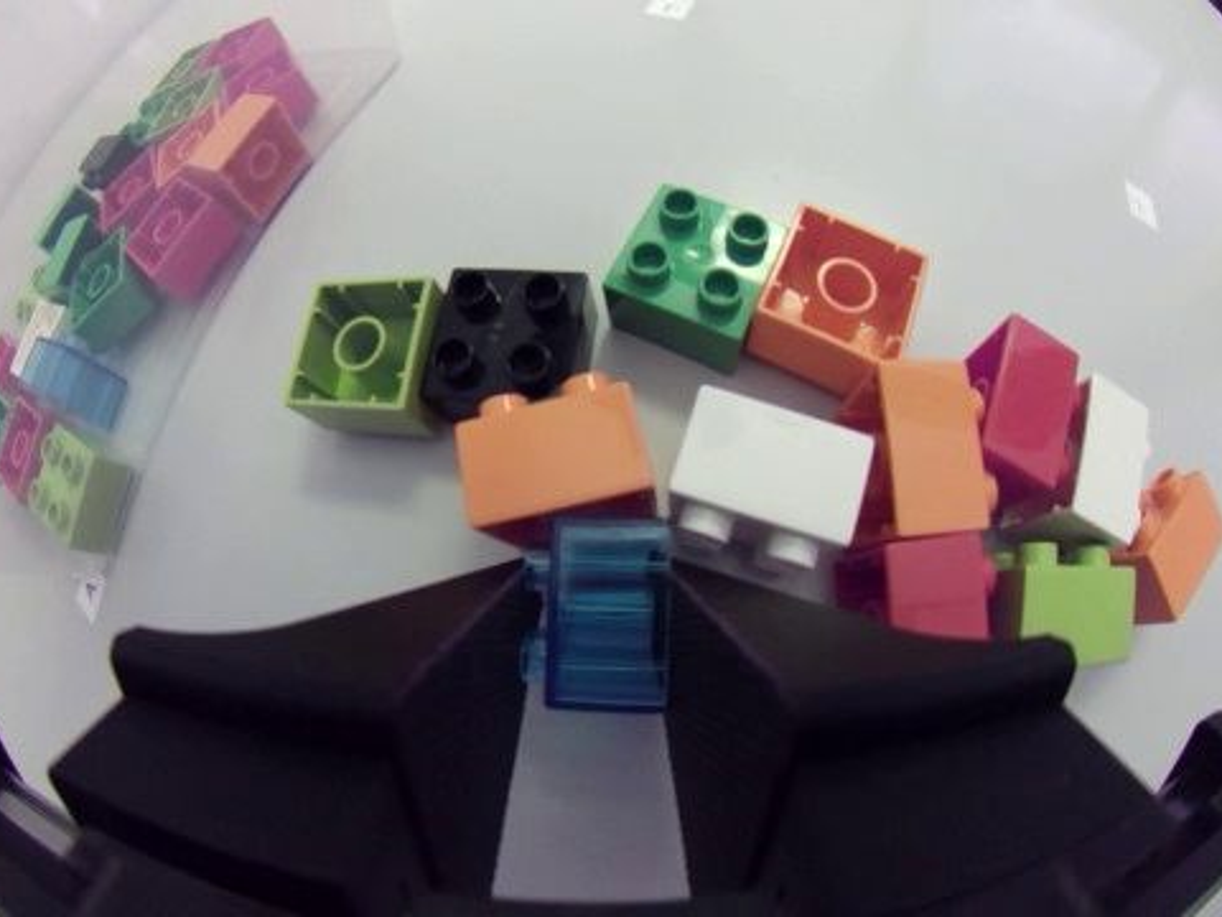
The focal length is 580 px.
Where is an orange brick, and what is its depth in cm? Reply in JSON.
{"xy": [553, 457], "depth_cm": 9.6}
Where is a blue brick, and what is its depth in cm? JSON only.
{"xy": [604, 599], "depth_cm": 8.6}
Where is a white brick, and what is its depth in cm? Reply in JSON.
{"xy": [770, 472], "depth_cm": 9.0}
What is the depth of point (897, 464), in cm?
8.7
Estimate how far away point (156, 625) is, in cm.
12.8
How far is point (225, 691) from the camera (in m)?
0.036
